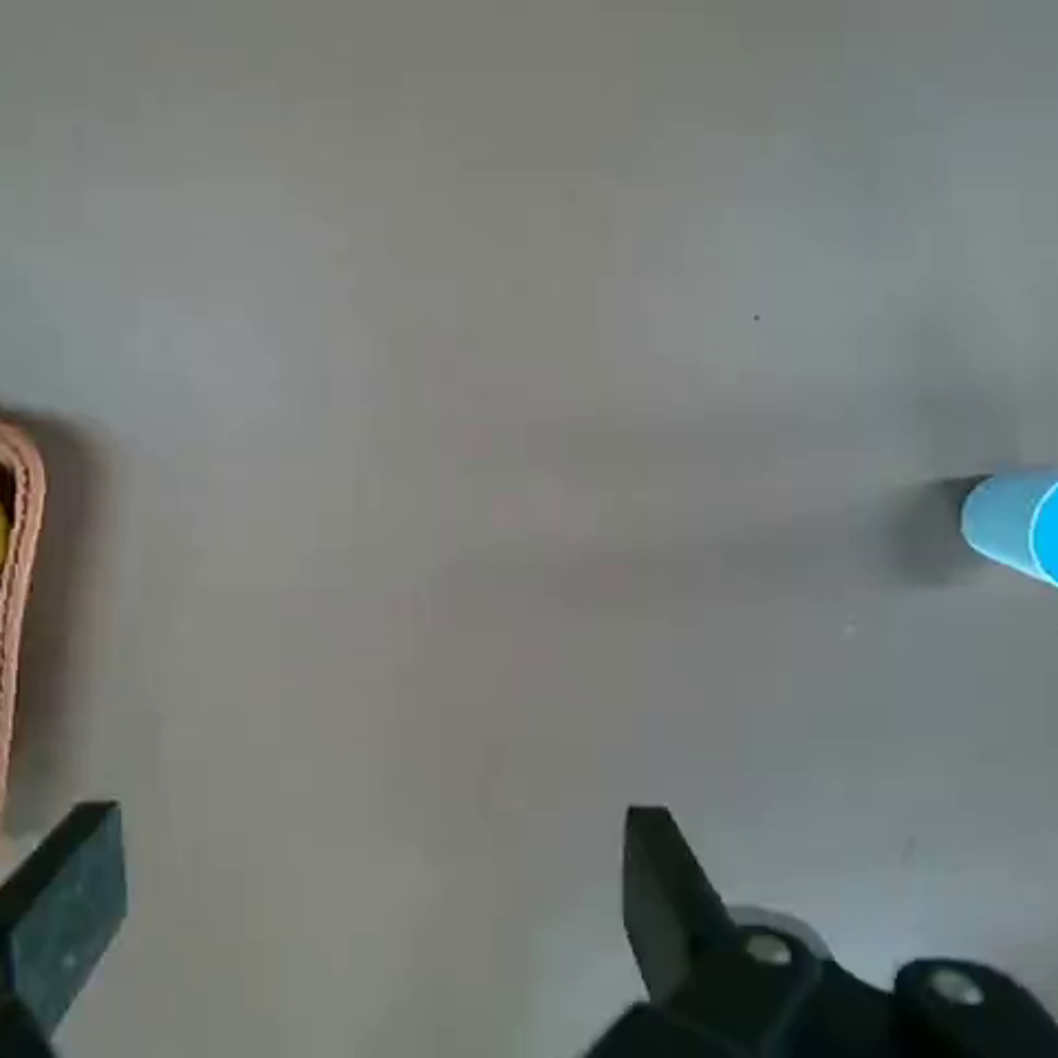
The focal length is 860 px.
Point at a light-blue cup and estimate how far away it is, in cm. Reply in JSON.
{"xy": [1050, 523], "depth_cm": 51.3}
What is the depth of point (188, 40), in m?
0.531
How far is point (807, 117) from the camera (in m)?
0.545
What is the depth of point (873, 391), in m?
0.574
